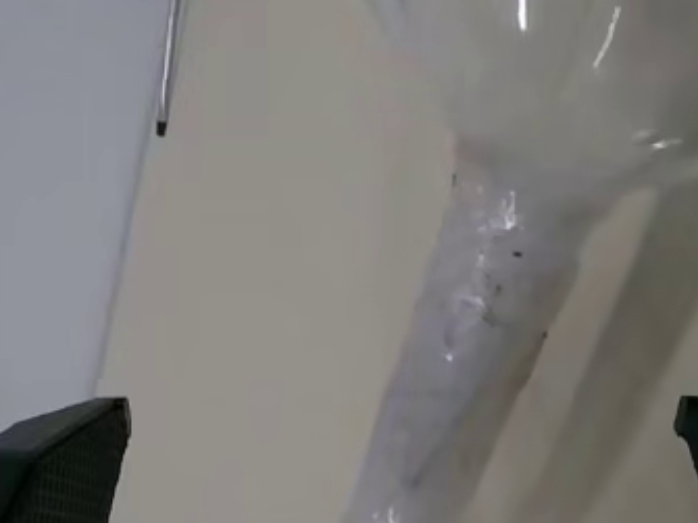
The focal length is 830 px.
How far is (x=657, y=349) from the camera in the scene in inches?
4.40

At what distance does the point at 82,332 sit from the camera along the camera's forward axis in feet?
1.933

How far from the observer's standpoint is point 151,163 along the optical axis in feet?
1.703

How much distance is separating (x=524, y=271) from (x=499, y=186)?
0.011 metres

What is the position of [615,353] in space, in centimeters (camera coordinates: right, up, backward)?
(3.9, -1.4, -11.9)

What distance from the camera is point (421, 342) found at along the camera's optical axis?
0.106 meters

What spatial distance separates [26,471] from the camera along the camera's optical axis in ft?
0.226

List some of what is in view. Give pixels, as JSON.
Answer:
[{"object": "wine glass", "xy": [501, 263]}]

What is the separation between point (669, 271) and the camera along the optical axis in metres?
0.112

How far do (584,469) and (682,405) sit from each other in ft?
0.098

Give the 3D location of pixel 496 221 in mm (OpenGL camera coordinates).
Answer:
(17, 4, -97)

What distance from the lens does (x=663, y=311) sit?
11.2cm

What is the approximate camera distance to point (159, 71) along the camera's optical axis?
1.607 feet
